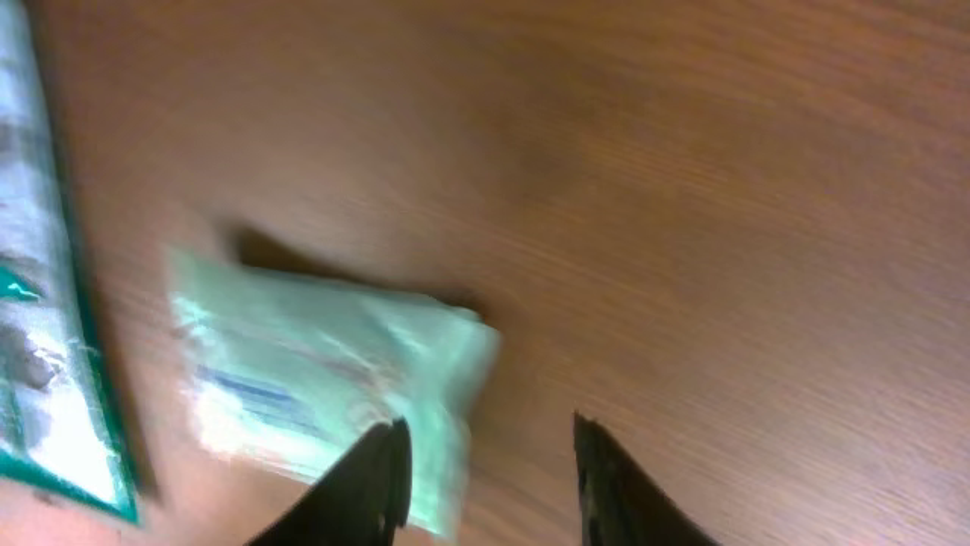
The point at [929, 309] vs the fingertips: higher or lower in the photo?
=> Higher.
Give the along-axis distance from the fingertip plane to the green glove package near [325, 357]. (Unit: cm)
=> Approx. 6.6 centimeters.
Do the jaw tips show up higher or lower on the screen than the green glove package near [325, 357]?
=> Lower.
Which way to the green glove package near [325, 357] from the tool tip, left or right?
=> Left!
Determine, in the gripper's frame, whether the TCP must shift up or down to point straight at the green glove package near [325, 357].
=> Down.
